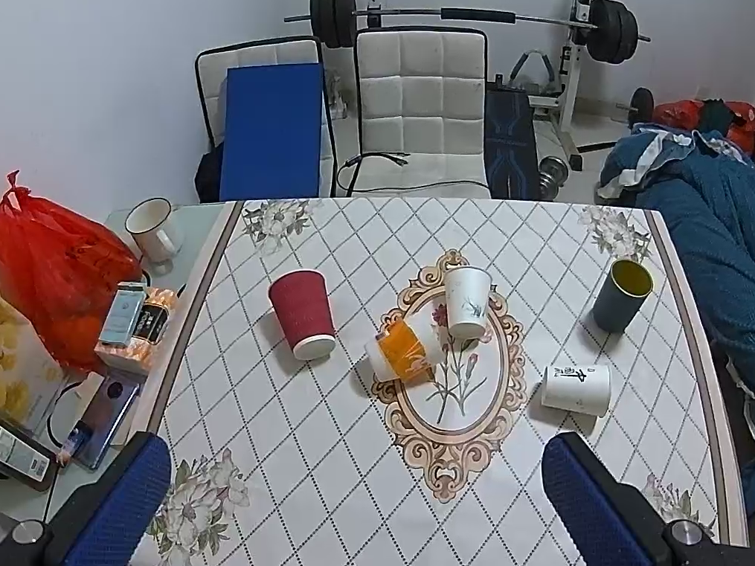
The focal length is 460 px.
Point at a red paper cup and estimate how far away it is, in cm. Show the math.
Location: (303, 315)
Opposite edges: (293, 271), (312, 361)
Apparent size = sqrt((312 - 293)^2 + (361 - 271)^2) = 92 px
Physical size: about 13.0 cm
Distance = focal length * physical size / apparent size = 460 * 13.0 / 92 = 65.0 cm
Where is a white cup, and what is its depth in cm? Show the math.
Location: (466, 303)
Opposite edges: (465, 266), (471, 340)
Apparent size = sqrt((471 - 465)^2 + (340 - 266)^2) = 74 px
Physical size: about 10.6 cm
Distance = focal length * physical size / apparent size = 460 * 10.6 / 74 = 65.9 cm
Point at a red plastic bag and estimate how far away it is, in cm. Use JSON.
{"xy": [53, 273], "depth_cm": 59.8}
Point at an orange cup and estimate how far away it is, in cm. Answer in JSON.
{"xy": [401, 352], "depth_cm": 57.2}
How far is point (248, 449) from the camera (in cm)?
57.4
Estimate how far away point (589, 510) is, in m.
0.09
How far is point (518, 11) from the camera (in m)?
1.87
